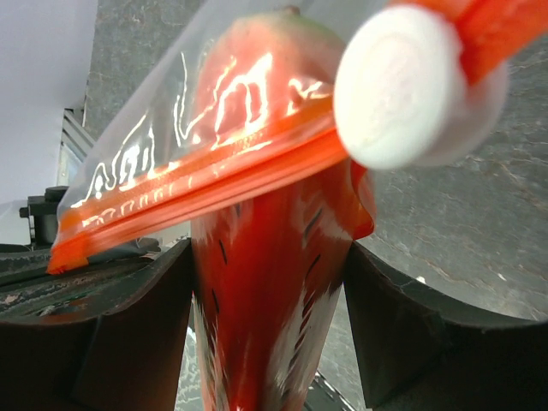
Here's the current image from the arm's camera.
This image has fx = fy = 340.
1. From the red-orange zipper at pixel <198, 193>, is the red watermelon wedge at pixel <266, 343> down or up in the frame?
Down
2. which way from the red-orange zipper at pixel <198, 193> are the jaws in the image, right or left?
Right
